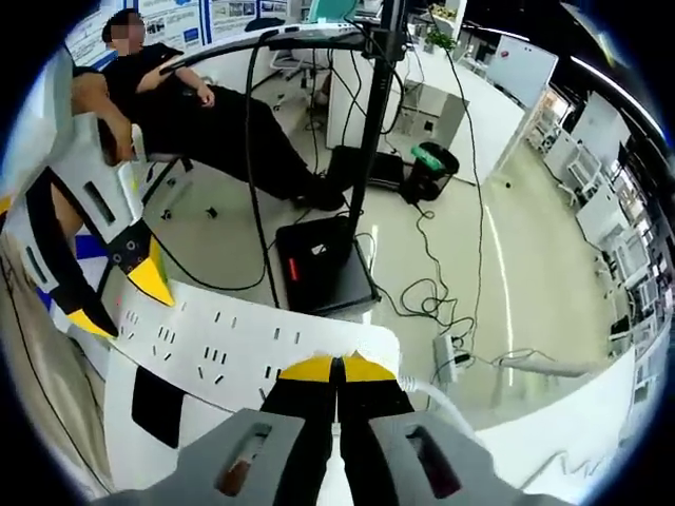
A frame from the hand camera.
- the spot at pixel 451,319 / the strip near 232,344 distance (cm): 104
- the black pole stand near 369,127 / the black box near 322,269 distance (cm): 63
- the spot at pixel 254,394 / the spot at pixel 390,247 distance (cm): 105
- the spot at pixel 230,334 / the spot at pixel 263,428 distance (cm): 9
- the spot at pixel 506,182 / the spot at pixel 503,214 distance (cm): 55
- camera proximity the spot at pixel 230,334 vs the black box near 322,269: spot at pixel 230,334
